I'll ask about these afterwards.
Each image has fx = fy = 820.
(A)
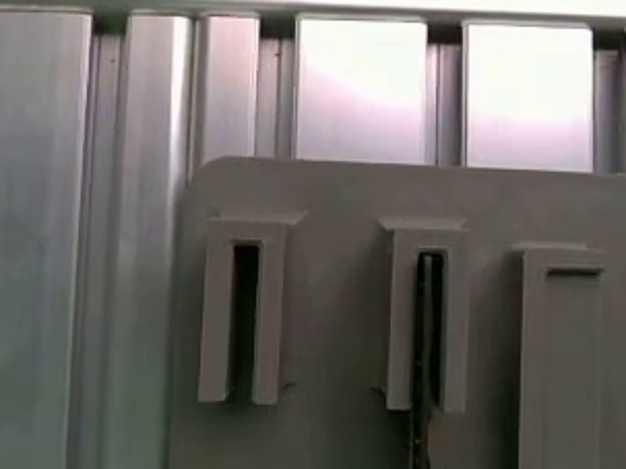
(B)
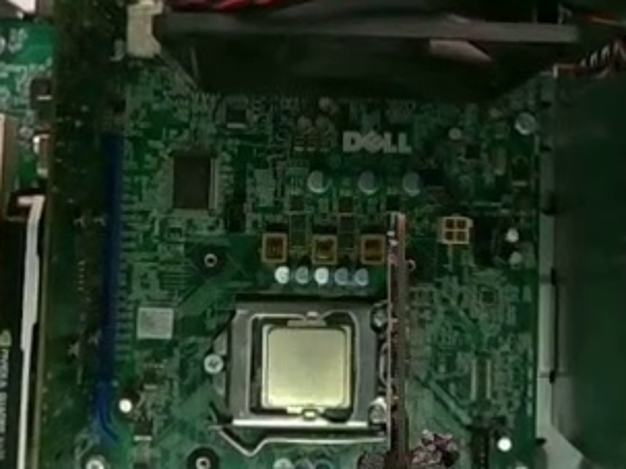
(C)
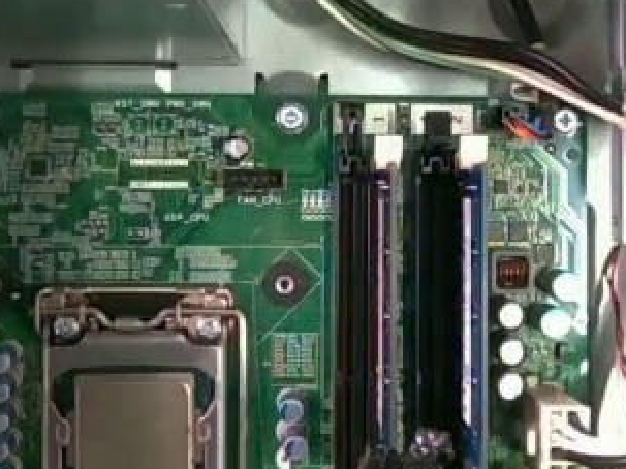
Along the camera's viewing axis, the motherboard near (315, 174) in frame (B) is 30.3 cm out.
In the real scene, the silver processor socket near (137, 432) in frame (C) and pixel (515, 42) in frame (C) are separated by 14.0 cm, point to point.
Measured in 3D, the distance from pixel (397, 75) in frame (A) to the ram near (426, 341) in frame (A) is 6.3 cm.
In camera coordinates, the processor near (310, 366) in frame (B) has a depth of 30.7 cm.
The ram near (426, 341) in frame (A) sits 16.3 cm from the camera.
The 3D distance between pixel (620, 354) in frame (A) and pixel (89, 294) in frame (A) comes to 11.9 cm.
